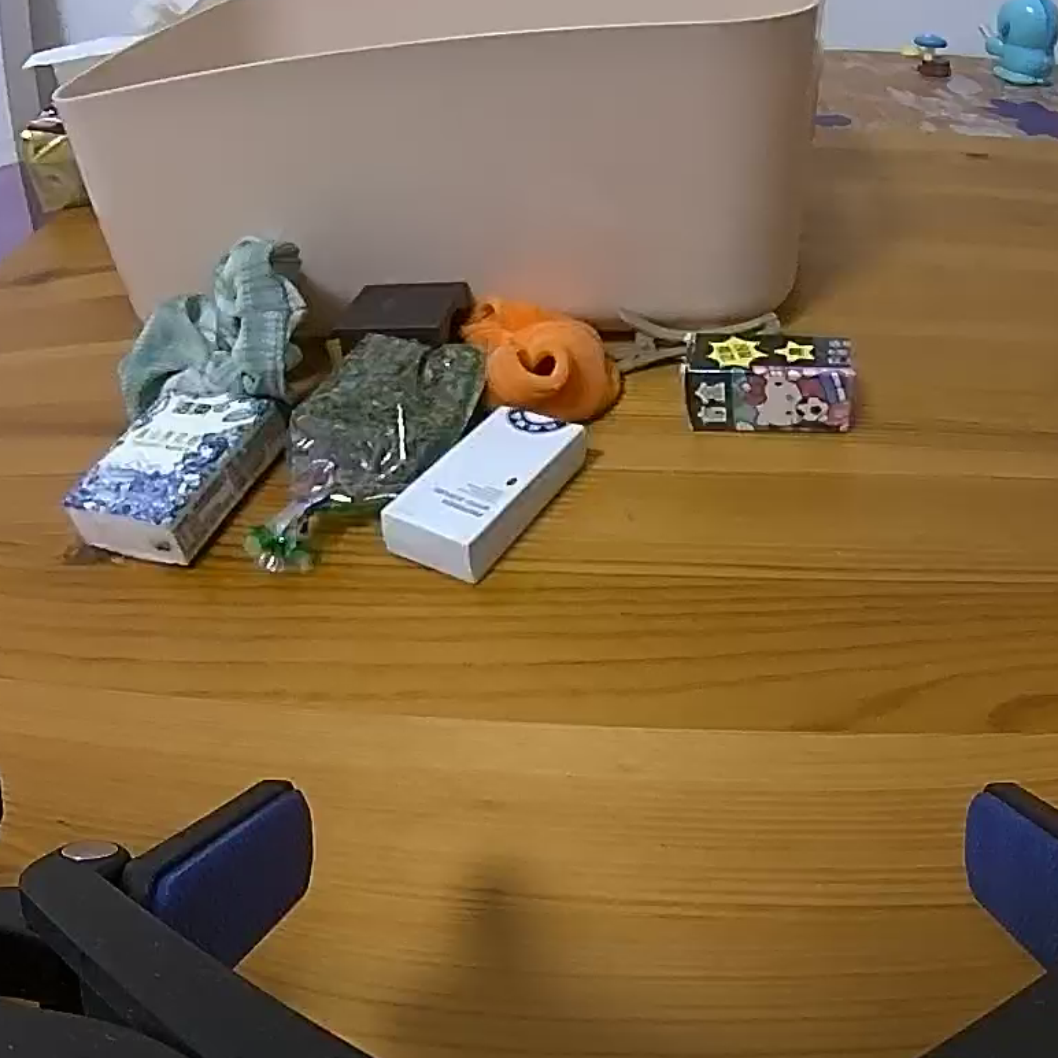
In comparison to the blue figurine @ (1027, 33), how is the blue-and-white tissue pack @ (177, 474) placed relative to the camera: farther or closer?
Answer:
closer
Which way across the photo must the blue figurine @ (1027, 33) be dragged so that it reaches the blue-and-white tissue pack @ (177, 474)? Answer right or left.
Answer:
left
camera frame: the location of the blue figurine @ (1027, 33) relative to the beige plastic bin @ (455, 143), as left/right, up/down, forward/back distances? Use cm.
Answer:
right: 31.3 cm, up: 21.8 cm, forward: 28.6 cm
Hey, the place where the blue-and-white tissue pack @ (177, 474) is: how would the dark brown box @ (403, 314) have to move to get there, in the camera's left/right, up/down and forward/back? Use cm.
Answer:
left: 6.0 cm, down: 5.6 cm, back: 4.4 cm
